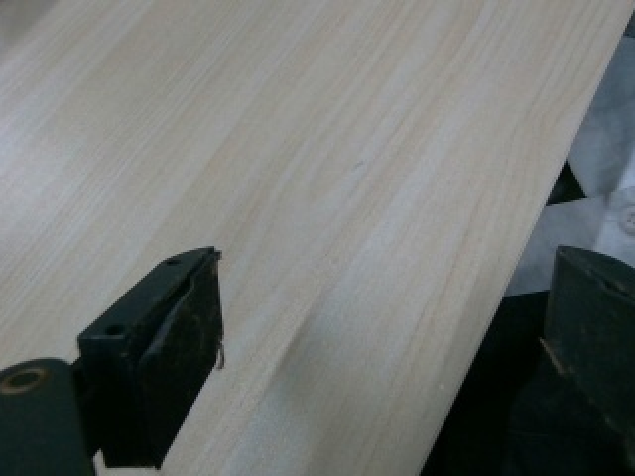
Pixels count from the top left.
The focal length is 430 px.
The range from the camera to the point at (139, 316) is 2.7 inches.
The vector from the point at (171, 306) to the point at (364, 46) has a length of 4.9 inches.
Seen from the camera, of the point at (364, 46) and the point at (171, 306) the further one is the point at (364, 46).
The scene depth at the point at (503, 106) is 5.3 inches.
The camera's distance to the point at (308, 262) comes out to 5.2 inches.
The camera is separated from the point at (14, 288) by 6.1 inches.
The distance of the point at (193, 274) from the point at (308, 262) is about 2.0 inches.
